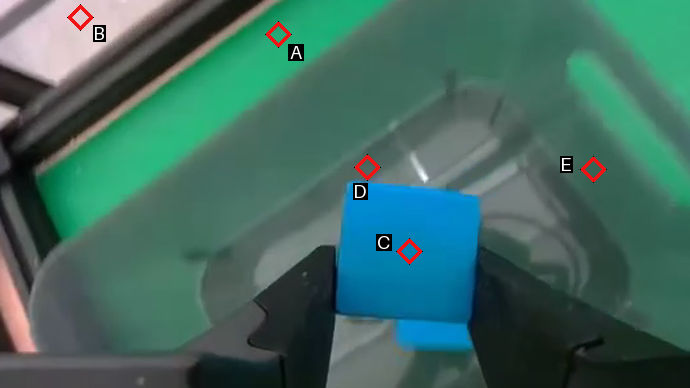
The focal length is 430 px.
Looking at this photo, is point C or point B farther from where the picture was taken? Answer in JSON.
{"estimate": "point B"}
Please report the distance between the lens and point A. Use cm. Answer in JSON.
{"estimate_cm": 22.4}
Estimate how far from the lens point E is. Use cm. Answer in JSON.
{"estimate_cm": 17.7}
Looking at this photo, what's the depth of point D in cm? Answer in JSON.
{"estimate_cm": 20.5}
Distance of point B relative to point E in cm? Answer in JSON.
{"estimate_cm": 140.8}
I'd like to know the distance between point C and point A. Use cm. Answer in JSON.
{"estimate_cm": 17.0}
